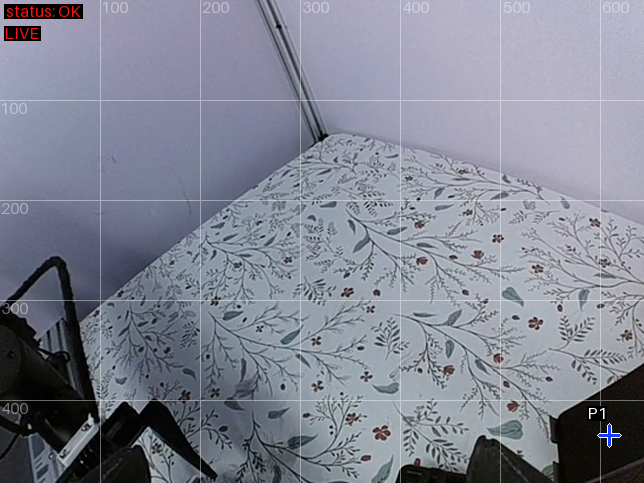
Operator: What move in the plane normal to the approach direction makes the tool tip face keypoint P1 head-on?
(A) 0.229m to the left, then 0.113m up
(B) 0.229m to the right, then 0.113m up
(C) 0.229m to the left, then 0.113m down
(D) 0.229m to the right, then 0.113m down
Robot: D
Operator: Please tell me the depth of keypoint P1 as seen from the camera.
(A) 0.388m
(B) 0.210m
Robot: B
